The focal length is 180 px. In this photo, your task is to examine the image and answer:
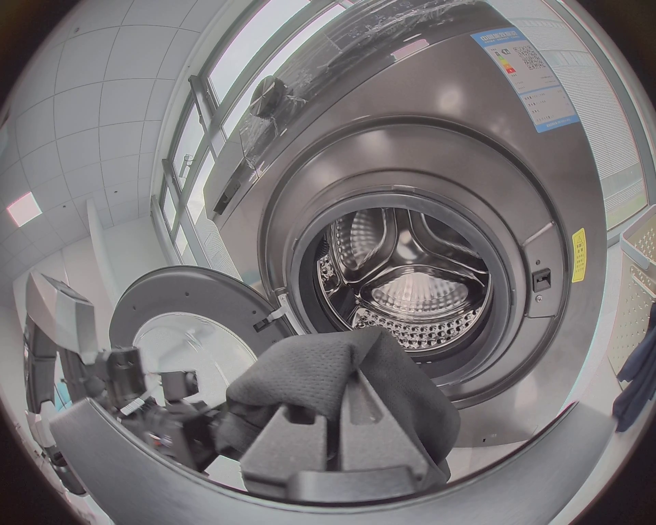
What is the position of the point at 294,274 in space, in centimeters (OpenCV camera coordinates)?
(-5.6, 2.0, 29.0)

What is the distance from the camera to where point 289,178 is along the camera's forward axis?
0.22 meters

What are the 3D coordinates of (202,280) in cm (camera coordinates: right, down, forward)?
(-22.6, 3.2, 27.8)

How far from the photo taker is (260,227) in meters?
0.29

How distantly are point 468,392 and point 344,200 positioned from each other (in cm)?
34.7

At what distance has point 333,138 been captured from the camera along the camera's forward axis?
0.17m

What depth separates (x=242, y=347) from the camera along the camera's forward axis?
29.2 centimetres

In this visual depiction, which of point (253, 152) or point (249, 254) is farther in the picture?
point (249, 254)

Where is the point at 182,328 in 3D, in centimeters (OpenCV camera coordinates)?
(-25.8, 11.7, 24.8)

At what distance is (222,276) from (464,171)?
38.2 cm

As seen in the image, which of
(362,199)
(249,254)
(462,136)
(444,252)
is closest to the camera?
(462,136)

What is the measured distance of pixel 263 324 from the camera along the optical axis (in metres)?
0.31

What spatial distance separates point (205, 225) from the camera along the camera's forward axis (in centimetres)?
201.6

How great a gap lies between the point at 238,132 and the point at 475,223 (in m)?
0.35

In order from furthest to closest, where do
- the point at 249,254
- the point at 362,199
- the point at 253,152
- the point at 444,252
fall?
the point at 444,252
the point at 249,254
the point at 253,152
the point at 362,199

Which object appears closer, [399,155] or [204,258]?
[399,155]

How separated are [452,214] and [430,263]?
0.34 m

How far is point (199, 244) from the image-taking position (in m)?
2.31

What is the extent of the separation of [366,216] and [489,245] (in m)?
0.39

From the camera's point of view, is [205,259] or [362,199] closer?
[362,199]

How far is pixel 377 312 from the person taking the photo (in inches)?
21.70

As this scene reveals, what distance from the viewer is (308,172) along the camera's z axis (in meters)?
0.21

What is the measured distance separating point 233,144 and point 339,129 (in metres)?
0.20
